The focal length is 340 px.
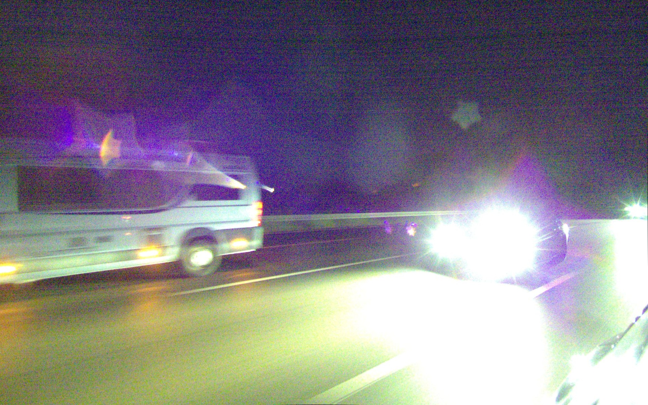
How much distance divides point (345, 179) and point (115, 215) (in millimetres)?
19573

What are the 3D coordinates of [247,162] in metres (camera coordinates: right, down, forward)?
(-1.61, -0.78, 7.46)

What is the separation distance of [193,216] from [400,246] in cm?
684

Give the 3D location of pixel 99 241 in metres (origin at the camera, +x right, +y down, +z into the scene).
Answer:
(-3.66, 0.68, 5.58)

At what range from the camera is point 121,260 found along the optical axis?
5.75 meters

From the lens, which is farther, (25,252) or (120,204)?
(120,204)

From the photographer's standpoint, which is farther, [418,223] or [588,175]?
[588,175]

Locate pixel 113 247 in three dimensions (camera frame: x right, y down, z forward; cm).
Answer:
(-350, 80, 568)

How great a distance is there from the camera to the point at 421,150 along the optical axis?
35.1m

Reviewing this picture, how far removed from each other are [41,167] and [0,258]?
4.49 feet

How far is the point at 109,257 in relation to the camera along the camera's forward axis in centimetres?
560

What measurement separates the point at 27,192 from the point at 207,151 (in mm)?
3187

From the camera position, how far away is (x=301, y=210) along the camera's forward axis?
22700 mm

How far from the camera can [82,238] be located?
5.43m

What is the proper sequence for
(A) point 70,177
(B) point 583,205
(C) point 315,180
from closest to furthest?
(A) point 70,177, (C) point 315,180, (B) point 583,205

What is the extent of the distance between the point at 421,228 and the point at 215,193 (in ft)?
45.8

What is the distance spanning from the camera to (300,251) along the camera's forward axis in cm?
969

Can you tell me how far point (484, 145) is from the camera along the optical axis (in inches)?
1901

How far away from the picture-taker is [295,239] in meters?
13.0

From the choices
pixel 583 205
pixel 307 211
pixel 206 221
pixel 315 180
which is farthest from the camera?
pixel 583 205

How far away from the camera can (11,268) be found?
16.2 feet

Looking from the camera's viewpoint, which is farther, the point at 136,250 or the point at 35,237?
the point at 136,250

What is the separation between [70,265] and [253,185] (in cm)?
354
